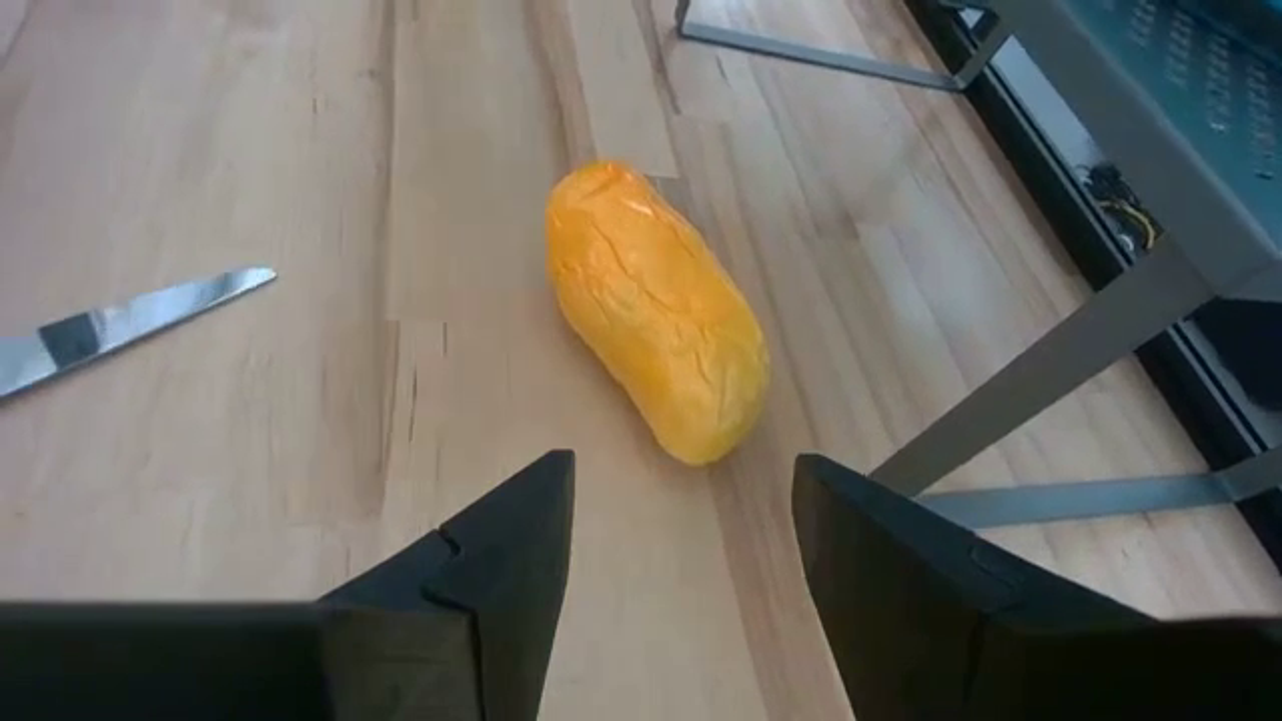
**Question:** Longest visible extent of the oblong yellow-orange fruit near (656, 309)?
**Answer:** ~4.4 inches

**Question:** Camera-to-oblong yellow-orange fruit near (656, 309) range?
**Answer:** ~8.4 inches

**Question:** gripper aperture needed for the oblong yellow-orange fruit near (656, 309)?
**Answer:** ~2.1 inches

